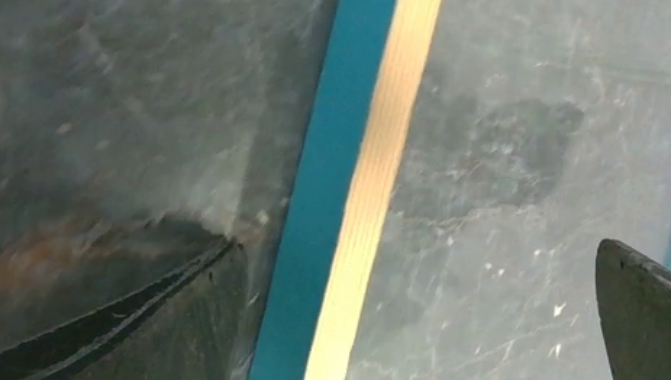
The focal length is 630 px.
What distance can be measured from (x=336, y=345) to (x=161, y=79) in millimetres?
79

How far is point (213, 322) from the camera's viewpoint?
132mm

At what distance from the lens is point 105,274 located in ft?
0.45

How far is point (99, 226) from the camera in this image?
134 mm

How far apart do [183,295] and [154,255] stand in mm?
30

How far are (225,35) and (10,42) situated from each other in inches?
1.61

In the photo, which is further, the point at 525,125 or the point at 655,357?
the point at 525,125

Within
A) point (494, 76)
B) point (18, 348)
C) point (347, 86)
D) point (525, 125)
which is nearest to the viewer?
point (18, 348)

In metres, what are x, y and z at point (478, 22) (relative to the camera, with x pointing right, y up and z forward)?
(0.046, 0.053, 0.194)

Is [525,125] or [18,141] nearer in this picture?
[18,141]

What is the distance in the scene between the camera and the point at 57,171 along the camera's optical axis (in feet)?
0.41

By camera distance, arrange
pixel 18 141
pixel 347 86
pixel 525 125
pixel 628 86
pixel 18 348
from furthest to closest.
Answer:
1. pixel 628 86
2. pixel 525 125
3. pixel 347 86
4. pixel 18 141
5. pixel 18 348

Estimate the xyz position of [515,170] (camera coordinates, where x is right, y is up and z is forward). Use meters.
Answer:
(0.068, 0.007, 0.230)

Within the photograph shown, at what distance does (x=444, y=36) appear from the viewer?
185 mm

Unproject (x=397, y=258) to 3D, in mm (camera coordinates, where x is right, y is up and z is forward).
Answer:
(20, -22, 198)

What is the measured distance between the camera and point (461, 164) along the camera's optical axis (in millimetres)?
207

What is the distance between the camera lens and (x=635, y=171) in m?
0.31

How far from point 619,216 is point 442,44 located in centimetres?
17.8

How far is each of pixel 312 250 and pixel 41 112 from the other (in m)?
0.07

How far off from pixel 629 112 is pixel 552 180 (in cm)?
6.9

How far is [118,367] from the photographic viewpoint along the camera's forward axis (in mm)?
94

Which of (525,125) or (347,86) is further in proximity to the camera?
(525,125)

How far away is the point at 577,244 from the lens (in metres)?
0.28
